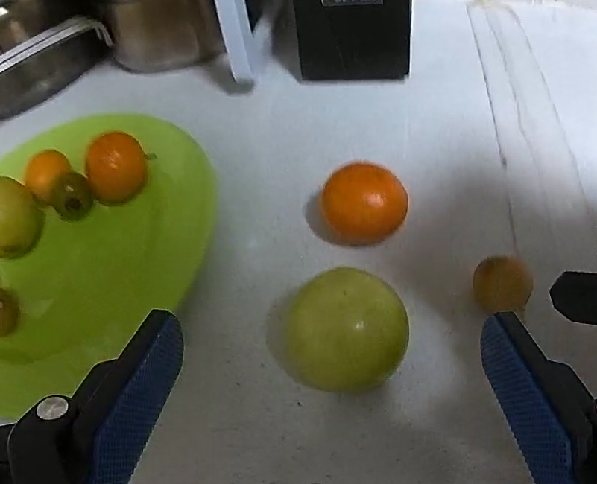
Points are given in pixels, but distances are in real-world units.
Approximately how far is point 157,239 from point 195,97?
0.15 meters

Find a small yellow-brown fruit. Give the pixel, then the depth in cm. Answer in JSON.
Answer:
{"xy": [501, 283], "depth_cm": 18.1}

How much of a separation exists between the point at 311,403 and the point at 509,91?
0.25 m

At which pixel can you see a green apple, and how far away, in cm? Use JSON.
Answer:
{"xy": [346, 328], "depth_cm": 15.9}

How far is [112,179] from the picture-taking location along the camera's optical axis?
24.6 cm

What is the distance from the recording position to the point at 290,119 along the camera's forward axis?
0.30 m

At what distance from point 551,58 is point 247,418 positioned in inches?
13.75

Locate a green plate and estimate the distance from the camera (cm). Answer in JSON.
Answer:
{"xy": [158, 226], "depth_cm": 24.3}

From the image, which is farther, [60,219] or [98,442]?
[60,219]

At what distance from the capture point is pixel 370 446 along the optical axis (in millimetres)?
168

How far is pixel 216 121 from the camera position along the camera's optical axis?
1.032 feet

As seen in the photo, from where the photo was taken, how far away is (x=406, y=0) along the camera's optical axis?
0.27 m

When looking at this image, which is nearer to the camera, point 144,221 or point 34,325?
point 34,325

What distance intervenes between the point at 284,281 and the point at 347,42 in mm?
178

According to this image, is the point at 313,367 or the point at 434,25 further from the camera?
the point at 434,25

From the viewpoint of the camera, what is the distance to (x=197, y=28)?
1.124ft

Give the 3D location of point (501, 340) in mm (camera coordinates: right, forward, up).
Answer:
(48, 100, -24)

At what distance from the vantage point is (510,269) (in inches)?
7.17

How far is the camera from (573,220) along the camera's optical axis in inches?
8.59

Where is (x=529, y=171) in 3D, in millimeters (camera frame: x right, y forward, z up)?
(136, 244, 40)
